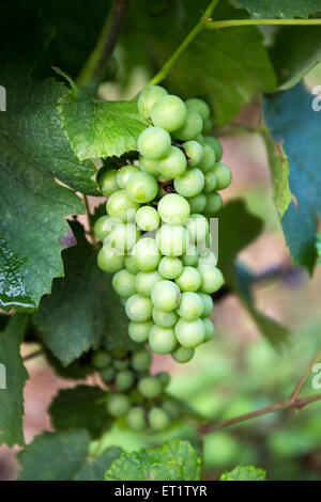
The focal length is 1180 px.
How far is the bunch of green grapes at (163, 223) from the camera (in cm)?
55.1
